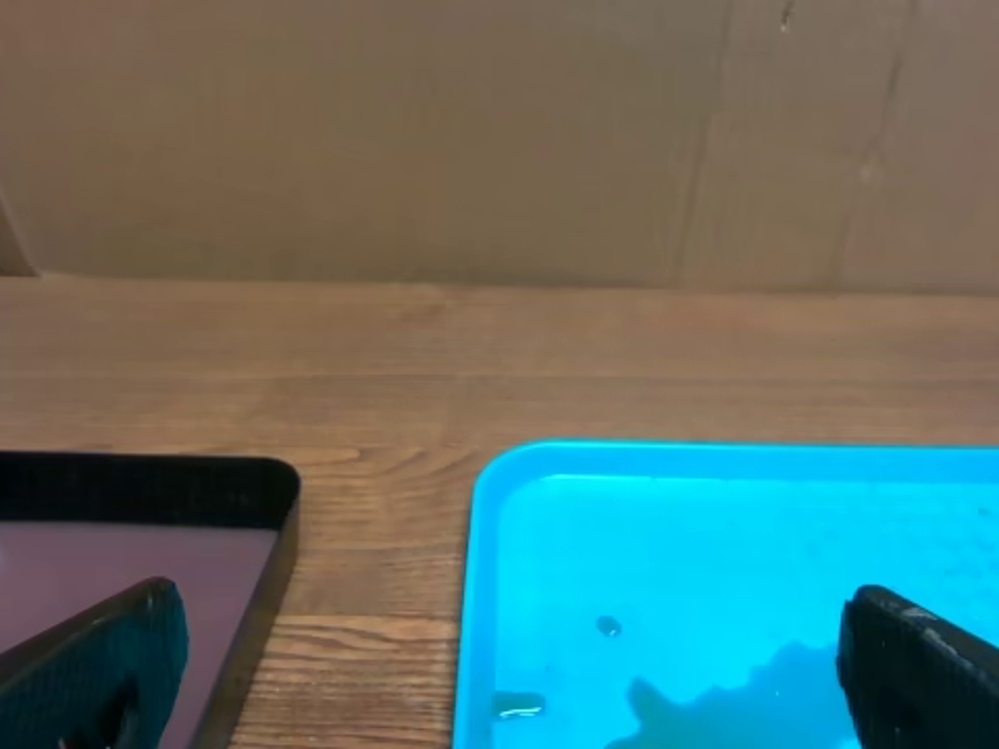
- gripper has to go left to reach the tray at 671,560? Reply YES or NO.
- NO.
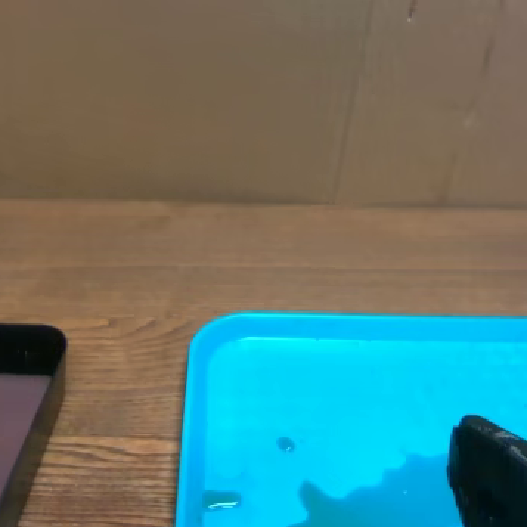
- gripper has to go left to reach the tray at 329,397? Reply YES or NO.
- NO.
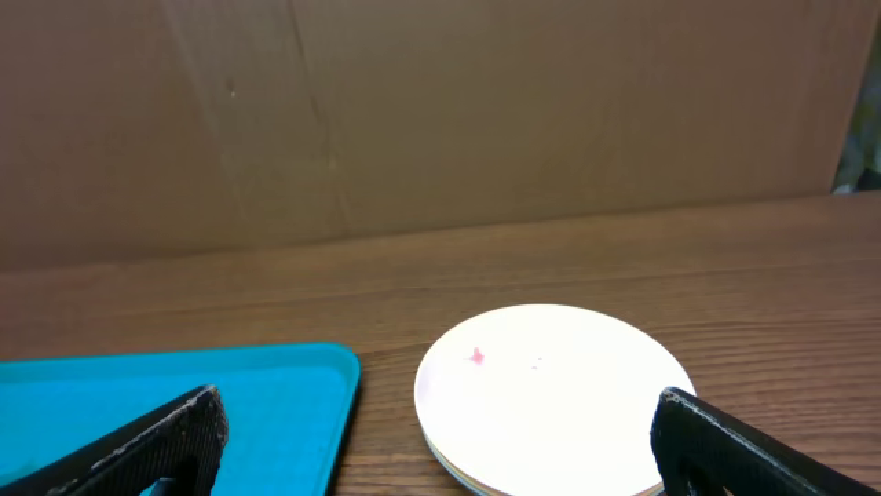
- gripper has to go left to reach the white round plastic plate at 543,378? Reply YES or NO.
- NO.
